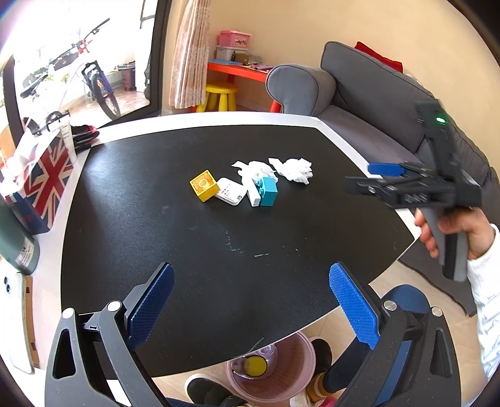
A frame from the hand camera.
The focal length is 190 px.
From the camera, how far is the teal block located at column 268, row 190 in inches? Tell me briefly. Depth: 10.6 inches.
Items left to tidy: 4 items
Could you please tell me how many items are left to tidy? 4 items
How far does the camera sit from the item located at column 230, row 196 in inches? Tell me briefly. Close to 11.0 inches.
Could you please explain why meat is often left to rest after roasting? Resting helps the meat retain its juices when it is sliced.
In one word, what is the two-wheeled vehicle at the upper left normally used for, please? Riding
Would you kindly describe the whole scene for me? A round-cornered table with a black top and pale rim holds a few small objects and some crumpled white tissues. A person's hand holds a dark gripper device on the right, while another gripper's jaws show at the bottom. Seating, a curtain and a bright area beyond a dark frame can be seen in the background.
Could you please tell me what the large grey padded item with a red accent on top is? It appears to be a grey sofa with a red cushion or cloth on it.
